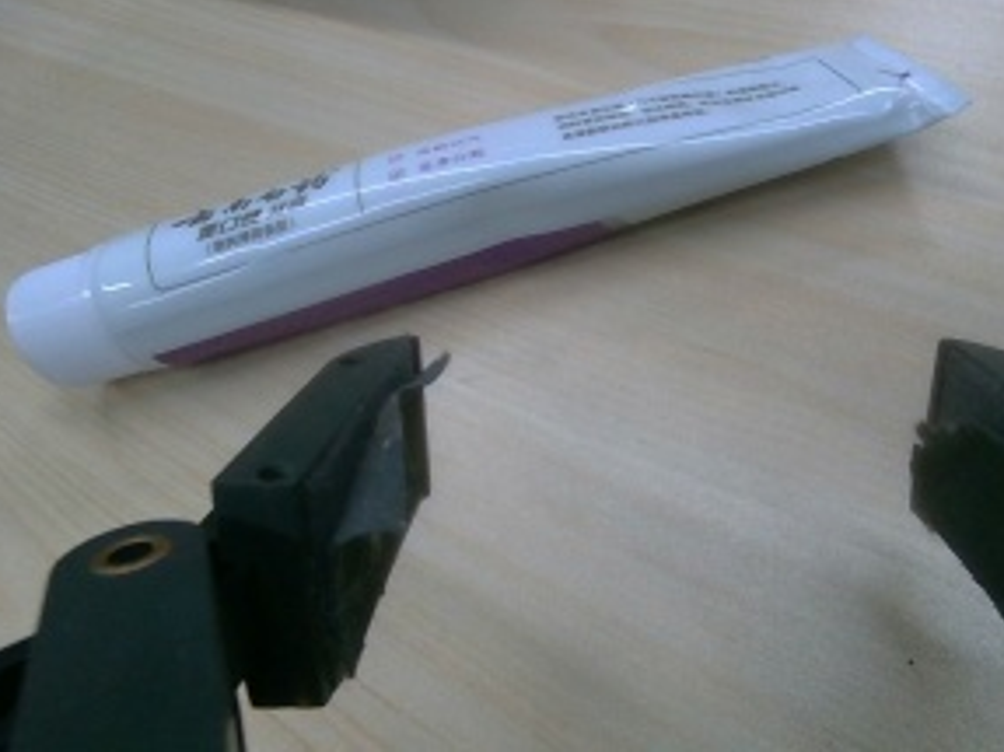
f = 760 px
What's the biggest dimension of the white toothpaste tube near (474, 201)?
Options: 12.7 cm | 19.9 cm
19.9 cm
